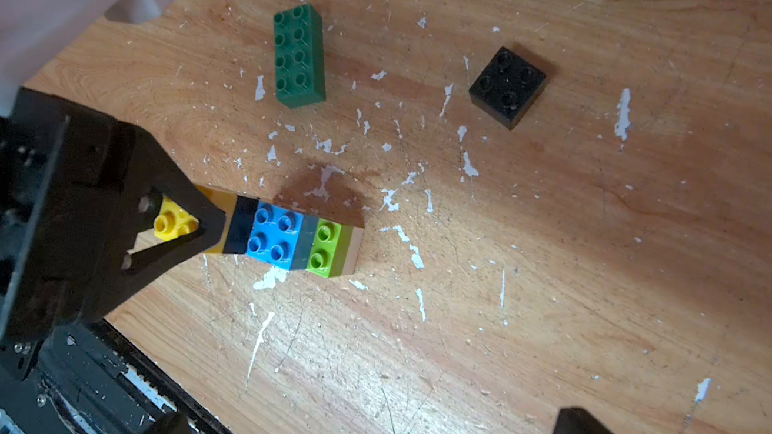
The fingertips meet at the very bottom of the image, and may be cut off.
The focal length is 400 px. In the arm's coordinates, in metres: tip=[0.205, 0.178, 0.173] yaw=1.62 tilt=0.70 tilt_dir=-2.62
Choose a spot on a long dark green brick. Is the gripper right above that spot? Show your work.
Long dark green brick: pixel (299, 55)
Going straight down, the gripper lands at: (466, 333)
Gap right in the image: about -0.110 m
Gap up in the image: about 0.177 m
Image right, in the arm's axes = (cos(yaw), sin(yaw)) = (cos(1.62), sin(1.62)) = (-0.049, 0.999)
Image up, in the arm's axes = (-sin(yaw), cos(yaw)) = (-0.999, -0.049)
Move = gap right * image right + gap up * image up = -0.110 * (-0.049, 0.999) + 0.177 * (-0.999, -0.049) = (-0.171, -0.119) m
Target = tip + move = (0.205, 0.178) + (-0.171, -0.119) = (0.034, 0.059) m
Distance to move = sqrt((-0.171)^2 + (-0.119)^2) = 0.208 m
Lined up (within 0.02 m)? 0.208 >= 0.02, so no
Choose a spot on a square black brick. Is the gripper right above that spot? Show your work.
Square black brick: pixel (506, 87)
Going straight down, the gripper lands at: (466, 333)
Gap right in the image: about 0.029 m
Gap up in the image: about 0.135 m
Image right, in the arm's axes = (cos(yaw), sin(yaw)) = (cos(1.62), sin(1.62)) = (-0.049, 0.999)
Image up, in the arm's axes = (-sin(yaw), cos(yaw)) = (-0.999, -0.049)
Move = gap right * image right + gap up * image up = 0.029 * (-0.049, 0.999) + 0.135 * (-0.999, -0.049) = (-0.136, 0.022) m
Target = tip + move = (0.205, 0.178) + (-0.136, 0.022) = (0.069, 0.200) m
Distance to move = sqrt((-0.136)^2 + 0.022^2) = 0.138 m
Lined up (within 0.02 m)? 0.138 >= 0.02, so no
